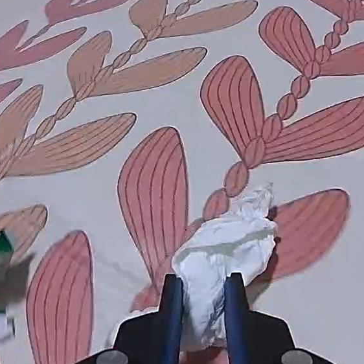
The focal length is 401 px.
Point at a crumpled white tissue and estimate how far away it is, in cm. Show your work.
Position in the image: (226, 255)
Endpoints: (185, 240), (253, 279)
Size in pixels = √((253 − 185)² + (279 − 240)²) = 78 px
Real size ≈ 2.5 cm
Distance from the camera = focal length × real size / size in pixels = 401 × 2.5 / 78 = 12.9 cm
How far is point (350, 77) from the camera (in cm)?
17.2
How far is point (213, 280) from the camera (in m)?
0.120
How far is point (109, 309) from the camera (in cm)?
12.4
